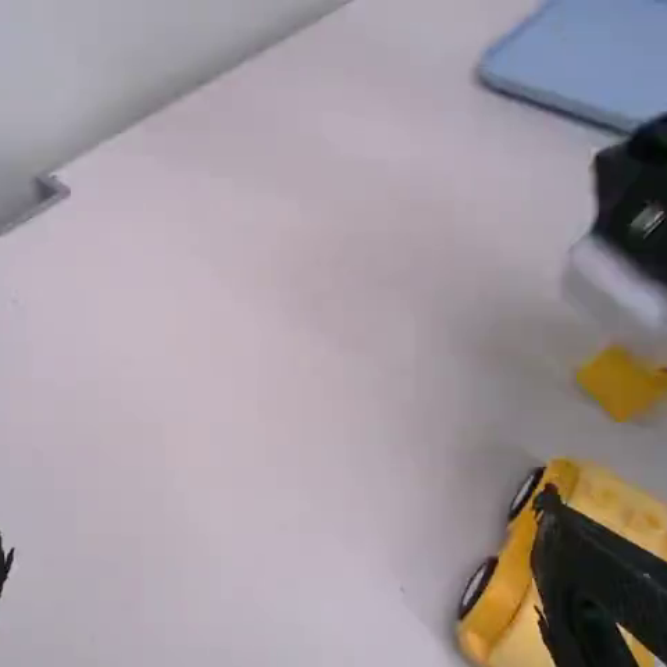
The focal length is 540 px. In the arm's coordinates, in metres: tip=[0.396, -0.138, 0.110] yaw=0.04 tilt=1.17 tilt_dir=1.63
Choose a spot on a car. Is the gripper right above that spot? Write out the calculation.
Car: pixel (499, 635)
Where the gripper would land: below the picture
Error right in the picture ≈ 0.076 m
Error up in the picture ≈ 0.008 m
Picture right, in the arm's axes = (cos(yaw), sin(yaw)) = (cos(0.04), sin(0.04)) = (0.999, 0.040)
Picture up, in the arm's axes = (-sin(yaw), cos(yaw)) = (-0.040, 0.999)
Move = error right × picture right + error up × picture up = 0.076 × (0.999, 0.040) + 0.008 × (-0.040, 0.999) = (0.076, 0.011) m
New position = tip + move = (0.396, -0.138) + (0.076, 0.011) = (0.472, -0.127) m
Distance to move = √(0.076² + 0.011²) = 0.077 m
Lined up (within 0.02 m)? 0.077 ≥ 0.02, so no
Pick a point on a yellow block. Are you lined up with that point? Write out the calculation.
Yellow block: pixel (626, 388)
Where the gripper would land: below the picture
Error right in the picture ≈ 0.171 m
Error up in the picture ≈ 0.118 m
Picture right, in the arm's axes = (cos(yaw), sin(yaw)) = (cos(0.04), sin(0.04)) = (0.999, 0.040)
Picture up, in the arm's axes = (-sin(yaw), cos(yaw)) = (-0.040, 0.999)
Move = error right × picture right + error up × picture up = 0.171 × (0.999, 0.040) + 0.118 × (-0.040, 0.999) = (0.166, 0.125) m
New position = tip + move = (0.396, -0.138) + (0.166, 0.125) = (0.562, -0.013) m
Distance to move = √(0.166² + 0.125²) = 0.208 m
Lined up (within 0.02 m)? 0.208 ≥ 0.02, so no
